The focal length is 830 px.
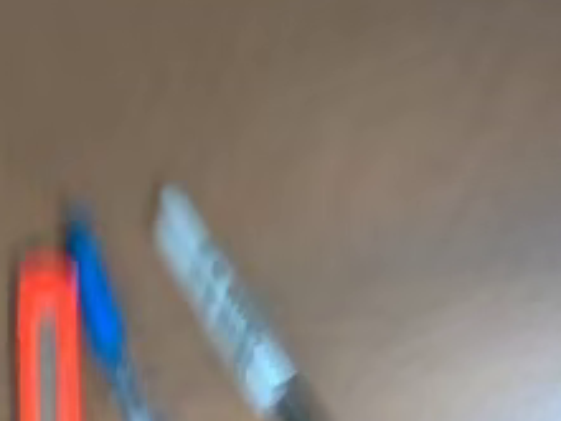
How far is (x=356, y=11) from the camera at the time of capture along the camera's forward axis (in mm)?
337

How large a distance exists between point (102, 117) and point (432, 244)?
0.138m

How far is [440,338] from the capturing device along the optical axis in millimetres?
336

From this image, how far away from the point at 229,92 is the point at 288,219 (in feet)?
0.180

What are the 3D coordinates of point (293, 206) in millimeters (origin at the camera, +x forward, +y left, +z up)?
(333, -3, 1)

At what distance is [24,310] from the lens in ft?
1.048

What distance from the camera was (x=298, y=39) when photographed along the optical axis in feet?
1.098

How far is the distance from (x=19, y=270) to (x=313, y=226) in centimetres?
11.9

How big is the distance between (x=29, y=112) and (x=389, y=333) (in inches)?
6.61

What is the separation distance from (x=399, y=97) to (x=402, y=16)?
3.1cm

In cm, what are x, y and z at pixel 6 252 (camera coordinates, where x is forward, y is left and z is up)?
(32.4, 11.2, -1.7)

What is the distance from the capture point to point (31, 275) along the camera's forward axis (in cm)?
31.9

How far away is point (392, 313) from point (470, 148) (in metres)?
0.069

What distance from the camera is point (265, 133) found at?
0.333 meters

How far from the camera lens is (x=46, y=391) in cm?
32.0

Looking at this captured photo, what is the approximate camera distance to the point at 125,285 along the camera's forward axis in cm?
32.7

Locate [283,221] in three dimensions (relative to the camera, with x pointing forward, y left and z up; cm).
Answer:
(33.2, 0.0, -0.5)

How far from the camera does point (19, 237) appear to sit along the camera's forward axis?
325 mm
